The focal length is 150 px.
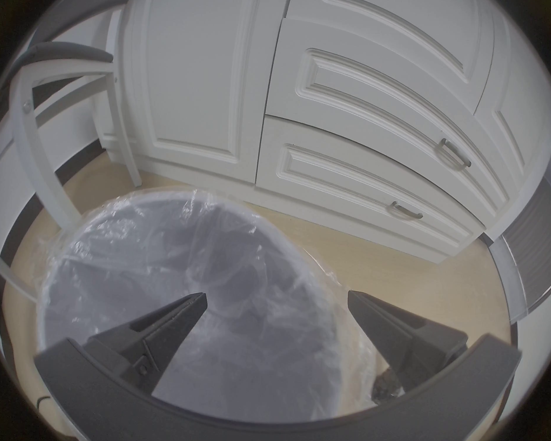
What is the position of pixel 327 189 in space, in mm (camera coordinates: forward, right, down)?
(353, 127, -76)

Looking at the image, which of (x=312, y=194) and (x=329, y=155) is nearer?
(x=329, y=155)

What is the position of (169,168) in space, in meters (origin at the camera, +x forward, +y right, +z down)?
(0.439, -0.363, -0.177)

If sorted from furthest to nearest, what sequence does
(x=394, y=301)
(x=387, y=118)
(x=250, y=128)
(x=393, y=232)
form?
(x=393, y=232) > (x=394, y=301) > (x=250, y=128) > (x=387, y=118)

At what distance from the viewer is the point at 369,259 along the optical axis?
40.8 centimetres

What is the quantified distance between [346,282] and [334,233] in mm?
153

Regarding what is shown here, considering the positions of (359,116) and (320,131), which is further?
(320,131)

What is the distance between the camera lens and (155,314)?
51mm

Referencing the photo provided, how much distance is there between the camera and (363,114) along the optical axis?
21.2 cm

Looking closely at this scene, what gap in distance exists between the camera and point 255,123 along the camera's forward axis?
0.28 meters

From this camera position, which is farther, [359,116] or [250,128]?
[250,128]

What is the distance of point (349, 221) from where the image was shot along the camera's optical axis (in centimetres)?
41.4

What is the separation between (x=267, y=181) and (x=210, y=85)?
25.6 centimetres

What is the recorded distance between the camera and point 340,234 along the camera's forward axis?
45.2cm

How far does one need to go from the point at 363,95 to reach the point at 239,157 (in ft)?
0.95

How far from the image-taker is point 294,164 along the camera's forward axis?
32.8 cm

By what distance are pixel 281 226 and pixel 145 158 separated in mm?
545

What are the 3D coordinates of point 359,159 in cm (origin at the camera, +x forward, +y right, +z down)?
(27.7, 17.4, -12.5)

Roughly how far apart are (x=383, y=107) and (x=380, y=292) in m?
0.43

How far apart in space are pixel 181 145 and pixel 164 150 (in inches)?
3.01

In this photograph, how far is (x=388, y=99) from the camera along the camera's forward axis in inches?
6.97

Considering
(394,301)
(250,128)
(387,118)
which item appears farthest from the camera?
(394,301)

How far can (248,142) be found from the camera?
0.31m
